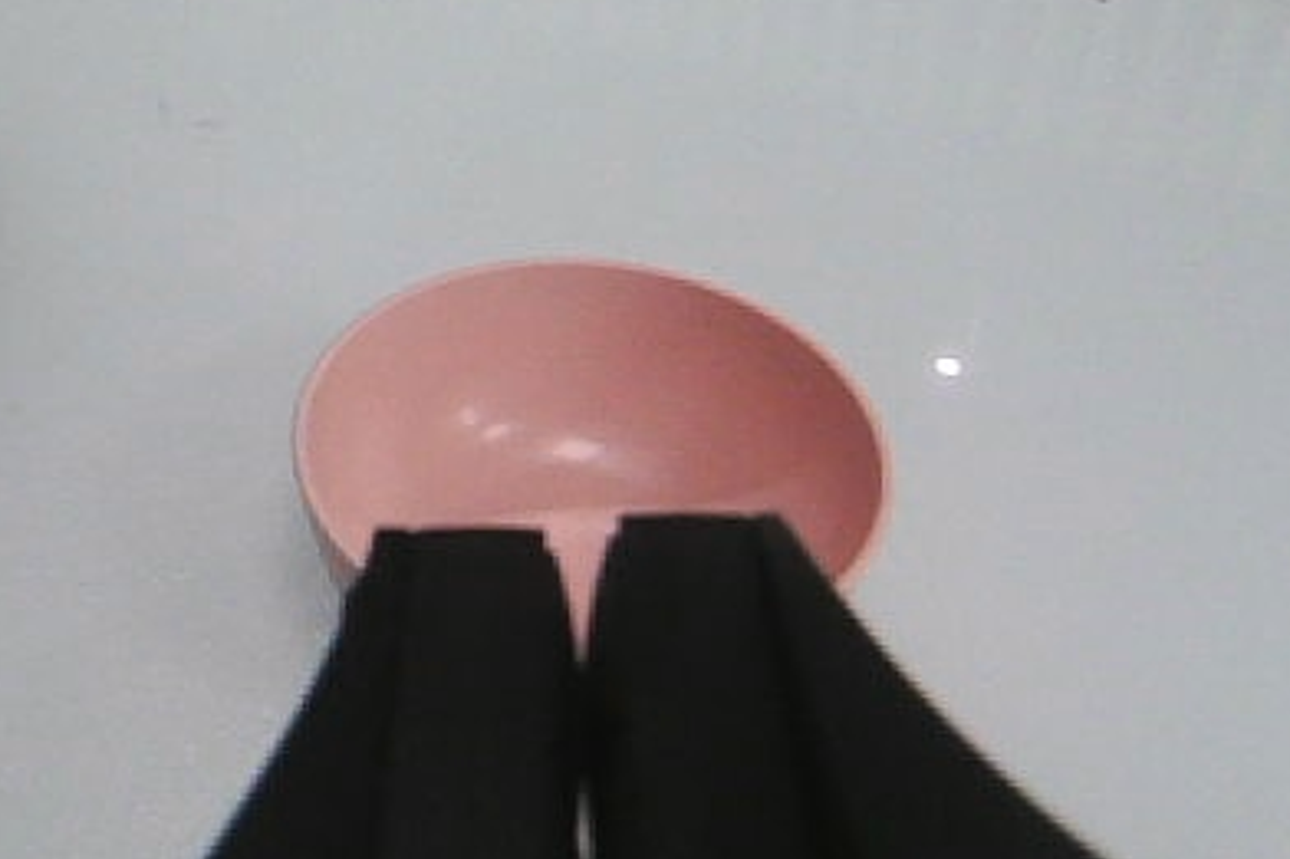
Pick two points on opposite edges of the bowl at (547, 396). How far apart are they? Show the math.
Actual size ≈ 13.5 cm
Edges: (297, 444), (883, 444)
Size in pixels = 883 − 297 = 586 px
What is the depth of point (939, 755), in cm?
8.7
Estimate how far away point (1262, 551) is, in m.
0.439
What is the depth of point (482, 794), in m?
0.087
